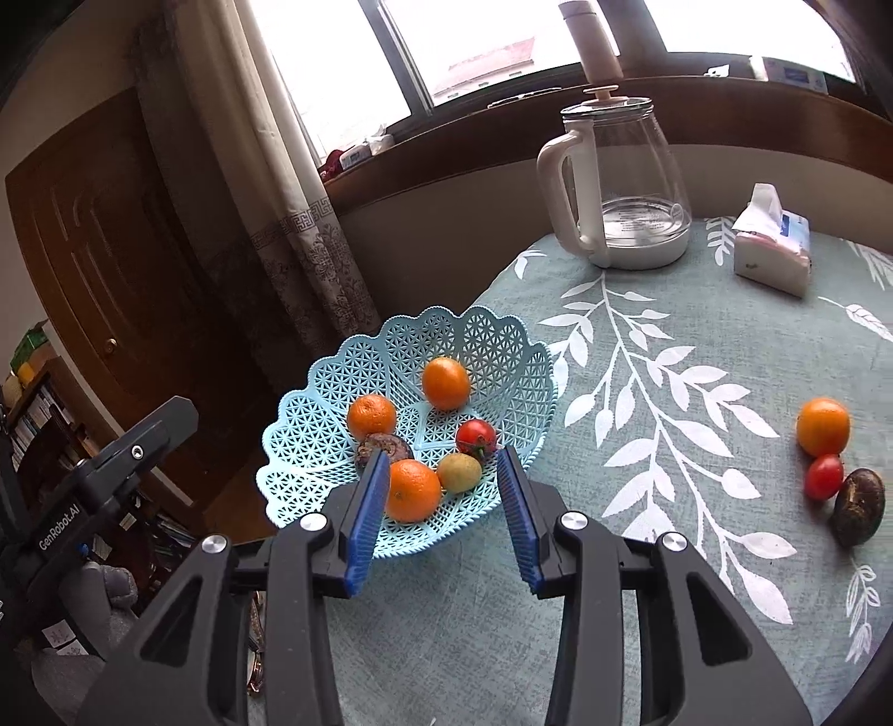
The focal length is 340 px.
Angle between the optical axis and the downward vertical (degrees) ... 53 degrees
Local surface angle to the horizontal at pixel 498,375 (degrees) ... 40 degrees
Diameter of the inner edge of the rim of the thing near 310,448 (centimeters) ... 20 cm
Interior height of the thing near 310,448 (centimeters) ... 5 cm
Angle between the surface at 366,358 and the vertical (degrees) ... 36 degrees
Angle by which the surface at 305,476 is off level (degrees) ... 50 degrees
